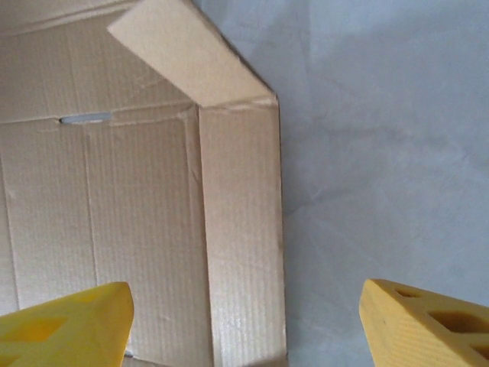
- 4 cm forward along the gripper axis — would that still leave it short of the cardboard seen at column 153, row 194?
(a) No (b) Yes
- (b)
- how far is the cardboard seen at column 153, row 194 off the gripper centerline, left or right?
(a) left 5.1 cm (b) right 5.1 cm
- (a)
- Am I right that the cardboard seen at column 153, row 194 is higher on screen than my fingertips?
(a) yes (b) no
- (a)
